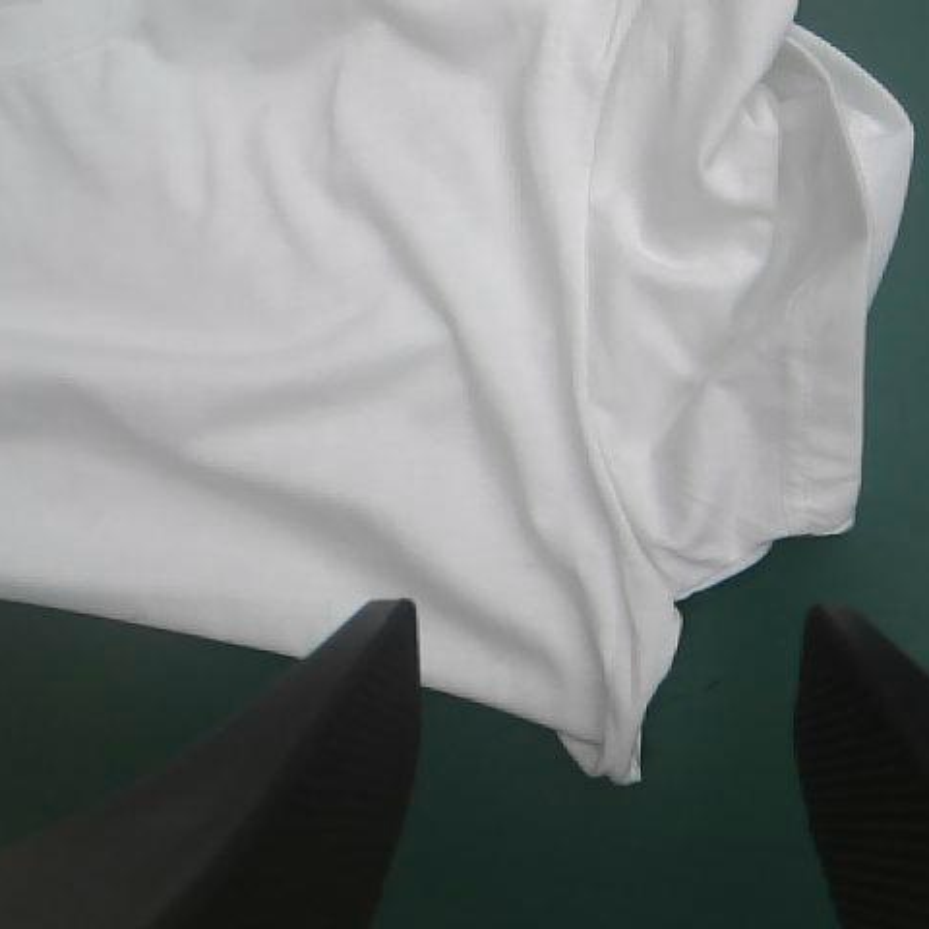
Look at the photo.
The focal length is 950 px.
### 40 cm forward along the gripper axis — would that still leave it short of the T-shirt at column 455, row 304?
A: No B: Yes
A

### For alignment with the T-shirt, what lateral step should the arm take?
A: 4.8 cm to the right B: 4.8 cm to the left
B

